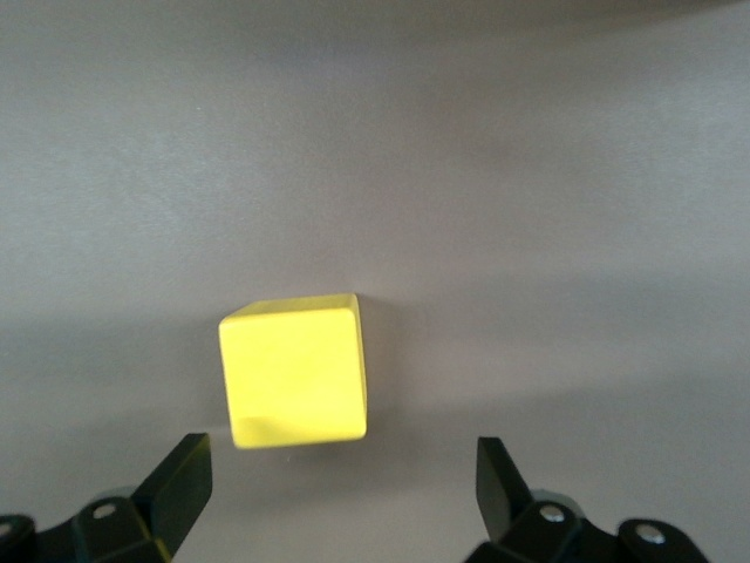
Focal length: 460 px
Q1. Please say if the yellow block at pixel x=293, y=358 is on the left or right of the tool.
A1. left

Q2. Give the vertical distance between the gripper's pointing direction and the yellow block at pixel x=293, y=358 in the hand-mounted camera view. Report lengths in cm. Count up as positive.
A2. 3.3

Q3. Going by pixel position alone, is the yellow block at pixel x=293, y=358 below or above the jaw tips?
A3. above

